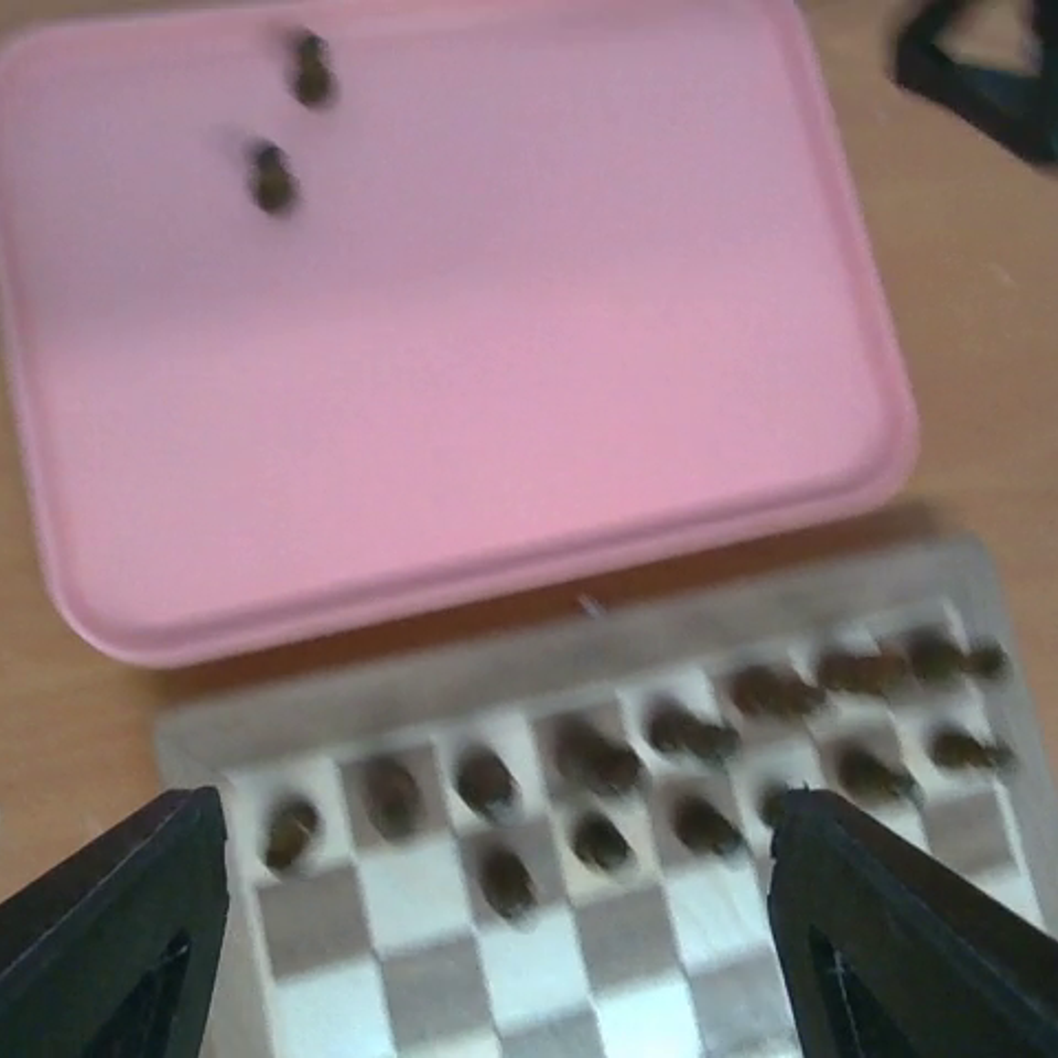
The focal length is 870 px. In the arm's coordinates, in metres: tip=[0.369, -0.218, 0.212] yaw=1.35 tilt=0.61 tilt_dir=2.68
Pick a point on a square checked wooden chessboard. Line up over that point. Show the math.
Square checked wooden chessboard: at (366, 948)
Where the gripper would land: (410, 730)
Gap right in the picture ≈ -0.012 m
Gap up in the picture ≈ -0.064 m
Picture right, in the arm's axes = (cos(yaw), sin(yaw)) = (cos(1.35), sin(1.35)) = (0.219, 0.976)
Picture up, in the arm's axes = (-sin(yaw), cos(yaw)) = (-0.976, 0.219)
Move = gap right × picture right + gap up × picture up = -0.012 × (0.219, 0.976) + (-0.064) × (-0.976, 0.219) = (0.060, -0.026) m
Target = tip + move = (0.369, -0.218) + (0.060, -0.026) = (0.429, -0.244) m
Distance to move = √(0.060² + (-0.026)²) = 0.065 m
Lined up before the move (within 0.02 m)? 0.065 ≥ 0.02, so no
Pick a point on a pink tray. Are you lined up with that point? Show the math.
Pink tray: at (558, 331)
Where the gripper would land: (410, 730)
Gap right in the picture ≈ 0.053 m
Gap up in the picture ≈ 0.140 m
Picture right, in the arm's axes = (cos(yaw), sin(yaw)) = (cos(1.35), sin(1.35)) = (0.219, 0.976)
Picture up, in the arm's axes = (-sin(yaw), cos(yaw)) = (-0.976, 0.219)
Move = gap right × picture right + gap up × picture up = 0.053 × (0.219, 0.976) + 0.140 × (-0.976, 0.219) = (-0.125, 0.082) m
Target = tip + move = (0.369, -0.218) + (-0.125, 0.082) = (0.244, -0.136) m
Distance to move = √((-0.125)² + 0.082²) = 0.149 m
Lined up (within 0.02 m)? 0.149 ≥ 0.02, so no
